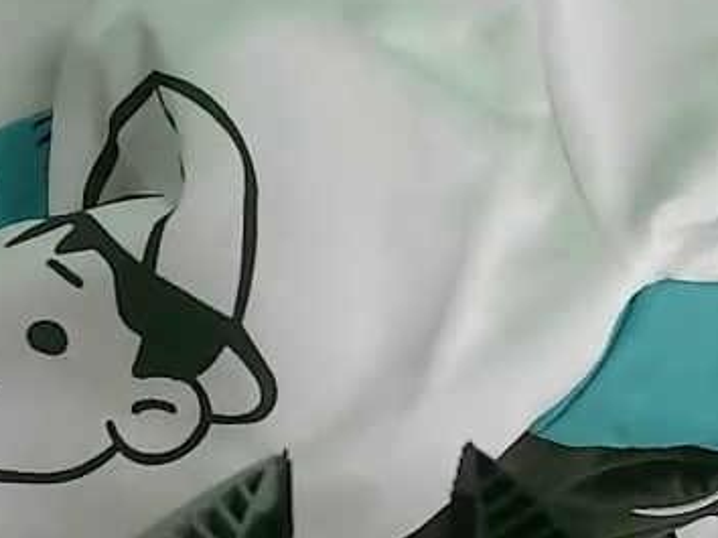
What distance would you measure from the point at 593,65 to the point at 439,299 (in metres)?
0.067

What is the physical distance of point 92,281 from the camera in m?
0.189

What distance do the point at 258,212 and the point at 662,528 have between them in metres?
0.141

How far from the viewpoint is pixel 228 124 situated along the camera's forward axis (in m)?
0.194

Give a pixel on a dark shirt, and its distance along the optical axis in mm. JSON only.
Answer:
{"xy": [648, 484], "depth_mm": 234}

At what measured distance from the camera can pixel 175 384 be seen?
7.97 inches

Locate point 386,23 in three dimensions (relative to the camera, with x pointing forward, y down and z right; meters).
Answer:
(0.221, -0.058, 0.006)

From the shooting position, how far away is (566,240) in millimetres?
197

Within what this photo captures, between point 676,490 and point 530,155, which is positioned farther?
point 676,490

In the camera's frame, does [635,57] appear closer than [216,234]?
No

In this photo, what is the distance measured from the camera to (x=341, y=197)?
0.197 metres

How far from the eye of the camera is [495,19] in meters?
0.221

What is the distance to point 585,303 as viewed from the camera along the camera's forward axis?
194 millimetres

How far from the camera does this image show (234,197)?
0.626 ft

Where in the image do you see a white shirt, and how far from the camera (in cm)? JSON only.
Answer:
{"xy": [364, 171], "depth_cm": 19.9}

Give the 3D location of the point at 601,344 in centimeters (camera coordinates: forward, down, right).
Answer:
(19.4, 1.6, 5.1)

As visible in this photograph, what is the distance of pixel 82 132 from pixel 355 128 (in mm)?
83

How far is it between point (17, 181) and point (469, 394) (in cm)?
18.1

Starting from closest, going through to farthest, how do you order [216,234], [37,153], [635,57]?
[216,234] → [635,57] → [37,153]
